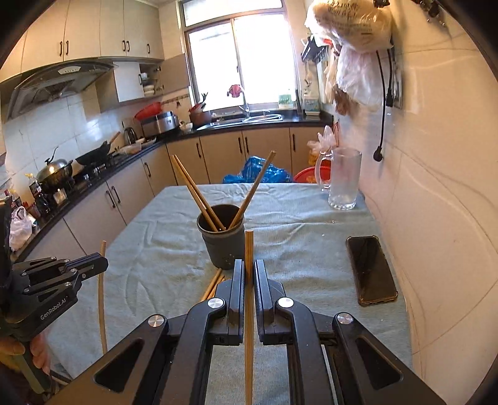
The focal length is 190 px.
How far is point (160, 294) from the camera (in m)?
0.319
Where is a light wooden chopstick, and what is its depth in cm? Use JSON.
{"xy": [248, 198], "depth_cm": 29.6}
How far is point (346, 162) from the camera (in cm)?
39.7
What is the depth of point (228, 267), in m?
0.356
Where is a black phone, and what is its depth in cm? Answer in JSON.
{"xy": [376, 287], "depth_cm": 25.9}
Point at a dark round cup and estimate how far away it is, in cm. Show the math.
Location: (225, 245)
Opposite edges: (205, 244), (244, 229)
Span in the image = √((244 − 205)² + (244 − 229)²) = 42 px
True span ≈ 7.3 cm
Distance = focal length × true span / span in the image = 190 × 7.3 / 42 = 33.0 cm
